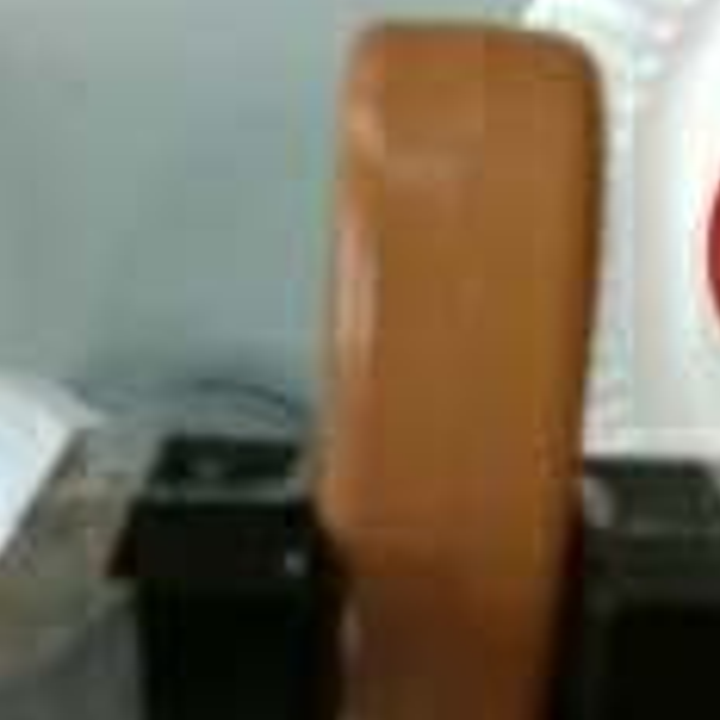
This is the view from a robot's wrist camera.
Q1. Give me the range from the camera to the spot at pixel x=512, y=381. Measure in millimeters. Format: JSON
A1. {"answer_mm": 56}

Q2. What is the distance between the camera and the held toast at x=462, y=338? Measure in millimeters. Format: JSON
A2. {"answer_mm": 56}

Q3. The spot at pixel x=90, y=301 or the spot at pixel x=319, y=288: which one is nearer the camera? Format: JSON
A3. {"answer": "spot at pixel x=319, y=288"}

Q4. Camera-to-spot at pixel x=207, y=363 range? Measure in millimeters. Format: JSON
A4. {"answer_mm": 330}

Q5. Pick the farther one: the spot at pixel x=139, y=363 or the spot at pixel x=630, y=114. Format: JSON
A5. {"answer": "spot at pixel x=139, y=363"}

Q6. I'd like the distance from the camera to the spot at pixel x=46, y=301. Measure in millimeters. Format: JSON
A6. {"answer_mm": 401}

Q7. Measure how far the spot at pixel x=139, y=363 and the held toast at x=462, y=338 are from each other. Measure in millimeters. Format: JSON
A7. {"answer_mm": 315}

